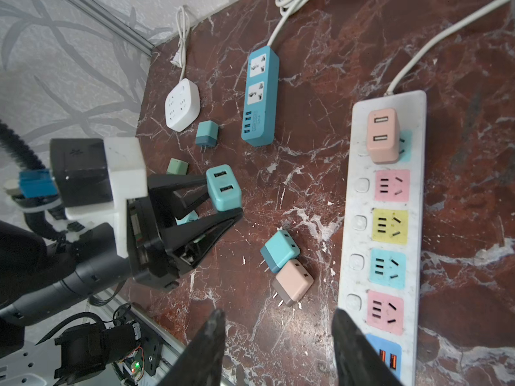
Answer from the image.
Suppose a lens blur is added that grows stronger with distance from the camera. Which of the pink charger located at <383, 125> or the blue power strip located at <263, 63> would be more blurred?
The blue power strip
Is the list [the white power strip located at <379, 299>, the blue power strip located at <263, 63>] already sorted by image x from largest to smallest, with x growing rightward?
Yes
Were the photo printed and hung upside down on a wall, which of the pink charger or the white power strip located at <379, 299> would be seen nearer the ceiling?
The white power strip
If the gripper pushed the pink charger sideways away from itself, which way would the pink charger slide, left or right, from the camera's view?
Right
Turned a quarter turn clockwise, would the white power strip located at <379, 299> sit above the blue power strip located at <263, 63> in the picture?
No
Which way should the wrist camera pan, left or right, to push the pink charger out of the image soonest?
Left
